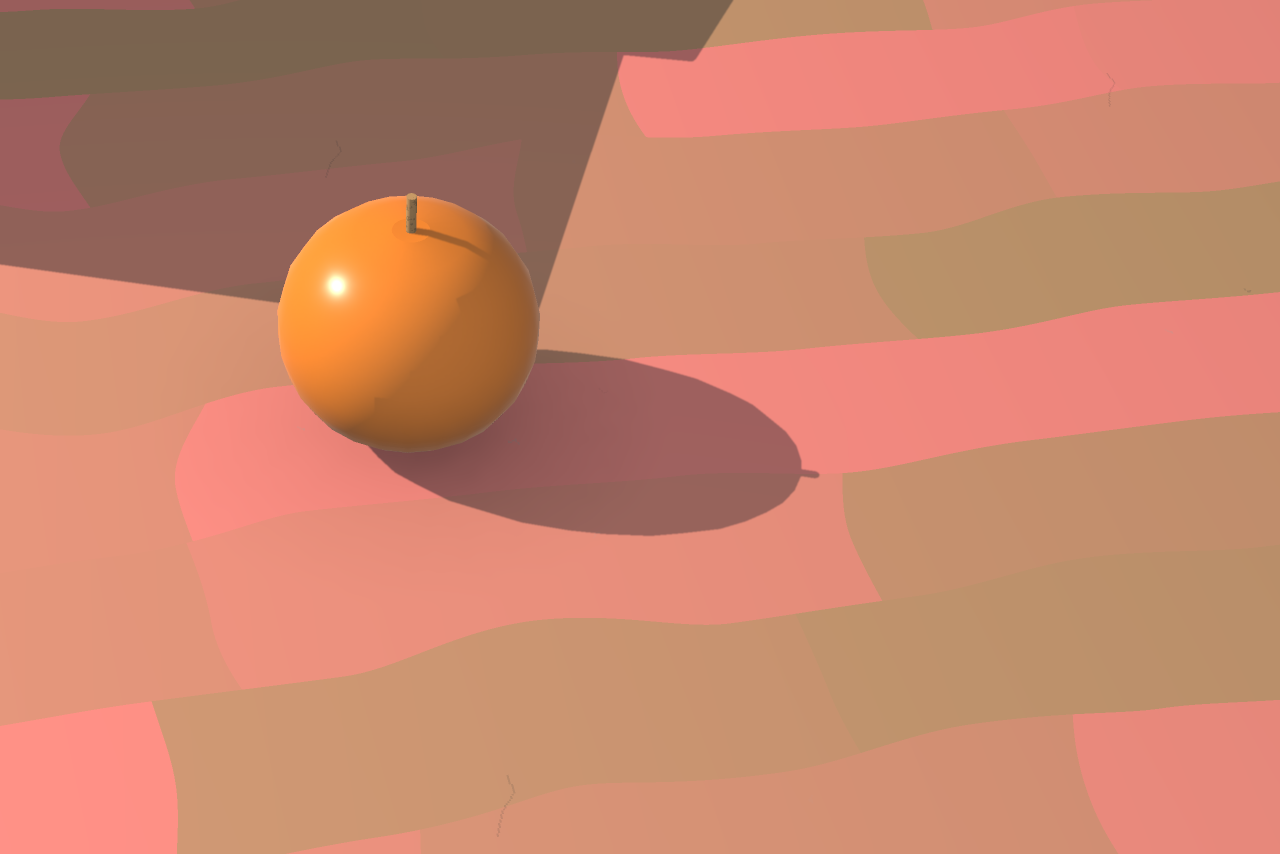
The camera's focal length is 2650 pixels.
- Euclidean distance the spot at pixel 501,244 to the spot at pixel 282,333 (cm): 6
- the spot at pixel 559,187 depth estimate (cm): 74
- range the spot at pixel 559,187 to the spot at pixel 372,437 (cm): 13
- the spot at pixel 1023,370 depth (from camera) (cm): 70
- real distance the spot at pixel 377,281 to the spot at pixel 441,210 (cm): 3
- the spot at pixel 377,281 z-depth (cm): 62
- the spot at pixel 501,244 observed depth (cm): 64
